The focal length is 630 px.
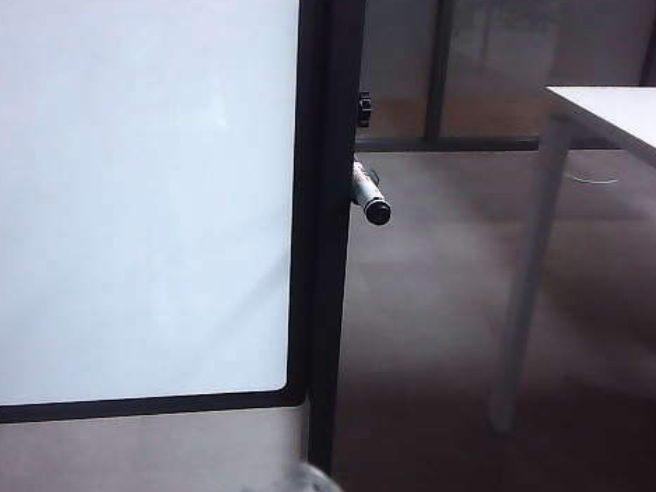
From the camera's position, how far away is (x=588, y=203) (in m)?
2.817

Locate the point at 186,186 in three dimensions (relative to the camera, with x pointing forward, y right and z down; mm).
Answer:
(420, -94, -40)

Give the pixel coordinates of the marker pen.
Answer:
(371, 194)

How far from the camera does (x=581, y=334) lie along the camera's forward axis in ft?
6.153

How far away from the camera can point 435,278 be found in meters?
2.134

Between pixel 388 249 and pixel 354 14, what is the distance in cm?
195.6

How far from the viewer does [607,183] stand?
120.53 inches

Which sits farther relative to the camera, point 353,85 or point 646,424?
point 646,424

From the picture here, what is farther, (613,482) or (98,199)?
(613,482)

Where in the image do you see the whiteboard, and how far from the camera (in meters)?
(58, 162), 0.397 meters

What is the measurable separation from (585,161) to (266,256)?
325.5cm

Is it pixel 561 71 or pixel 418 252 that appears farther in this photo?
pixel 561 71

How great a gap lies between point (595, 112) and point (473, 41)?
2.244 meters

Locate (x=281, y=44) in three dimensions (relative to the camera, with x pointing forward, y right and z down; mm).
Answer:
(392, -28, -124)

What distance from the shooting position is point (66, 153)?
395 mm

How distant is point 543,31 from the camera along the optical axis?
313.6cm

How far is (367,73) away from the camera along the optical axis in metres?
3.108

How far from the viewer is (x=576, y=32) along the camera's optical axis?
10.360 ft

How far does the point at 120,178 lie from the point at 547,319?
5.729 ft
